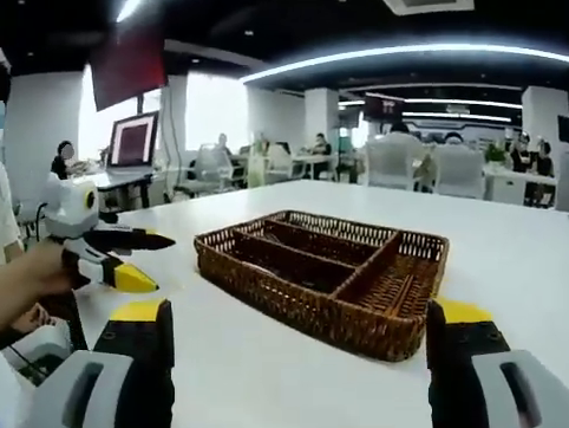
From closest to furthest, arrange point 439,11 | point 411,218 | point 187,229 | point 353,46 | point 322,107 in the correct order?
1. point 187,229
2. point 411,218
3. point 439,11
4. point 353,46
5. point 322,107

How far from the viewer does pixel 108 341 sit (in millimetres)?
68

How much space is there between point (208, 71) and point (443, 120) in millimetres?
4819

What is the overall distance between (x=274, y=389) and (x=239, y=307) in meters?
0.130

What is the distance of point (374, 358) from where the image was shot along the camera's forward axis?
0.195 metres

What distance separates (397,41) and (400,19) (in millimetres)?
622

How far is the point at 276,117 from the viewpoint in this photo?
5.307 meters

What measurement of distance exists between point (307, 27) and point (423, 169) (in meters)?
2.474

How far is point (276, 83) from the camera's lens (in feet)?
16.492

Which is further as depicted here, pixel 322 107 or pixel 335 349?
pixel 322 107

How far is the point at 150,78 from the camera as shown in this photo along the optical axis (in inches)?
26.77

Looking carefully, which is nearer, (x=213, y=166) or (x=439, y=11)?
(x=439, y=11)

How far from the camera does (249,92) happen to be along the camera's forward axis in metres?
4.821

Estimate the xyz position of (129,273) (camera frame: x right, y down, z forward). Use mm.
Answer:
(-155, 62, 210)

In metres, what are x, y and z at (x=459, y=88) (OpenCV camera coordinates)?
(3.438, -2.428, 3.558)

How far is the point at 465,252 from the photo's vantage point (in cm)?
38.8

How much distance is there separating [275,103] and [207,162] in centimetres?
281.8

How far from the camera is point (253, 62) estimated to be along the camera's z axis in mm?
4044

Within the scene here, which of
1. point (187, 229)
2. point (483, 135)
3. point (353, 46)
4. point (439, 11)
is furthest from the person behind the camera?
point (483, 135)

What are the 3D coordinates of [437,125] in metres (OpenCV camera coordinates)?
(3.073, -1.738, 4.133)

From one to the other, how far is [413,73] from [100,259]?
16.839 ft

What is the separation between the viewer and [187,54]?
348.5cm

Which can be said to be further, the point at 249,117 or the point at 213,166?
the point at 249,117
